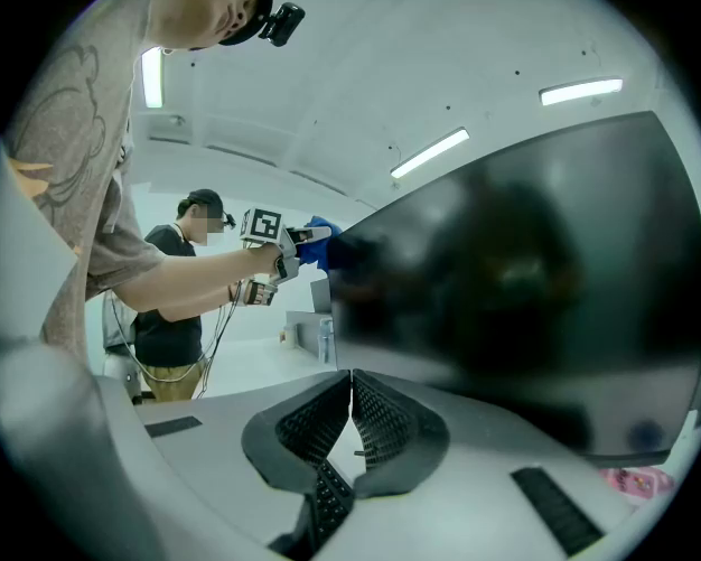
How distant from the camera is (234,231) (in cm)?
183.8

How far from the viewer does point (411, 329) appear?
235mm

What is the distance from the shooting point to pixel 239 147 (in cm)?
204.1

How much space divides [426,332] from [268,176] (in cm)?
305.8

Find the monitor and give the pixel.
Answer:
(533, 274)

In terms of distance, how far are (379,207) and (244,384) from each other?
400.6 centimetres

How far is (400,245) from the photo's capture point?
0.249 meters

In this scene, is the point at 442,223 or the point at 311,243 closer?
the point at 442,223

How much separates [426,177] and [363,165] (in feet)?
3.993

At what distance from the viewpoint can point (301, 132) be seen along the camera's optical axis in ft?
6.093

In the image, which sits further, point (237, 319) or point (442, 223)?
point (237, 319)

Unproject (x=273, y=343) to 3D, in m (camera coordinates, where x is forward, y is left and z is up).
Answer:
(1.257, 0.623, -0.506)

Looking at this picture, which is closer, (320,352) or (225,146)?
(320,352)

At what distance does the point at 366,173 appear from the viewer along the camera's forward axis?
112.78 inches

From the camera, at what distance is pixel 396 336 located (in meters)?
0.257

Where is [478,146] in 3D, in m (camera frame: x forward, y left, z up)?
(1.847, -1.991, 2.118)

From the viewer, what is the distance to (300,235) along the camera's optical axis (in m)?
0.358

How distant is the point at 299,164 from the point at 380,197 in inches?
73.33
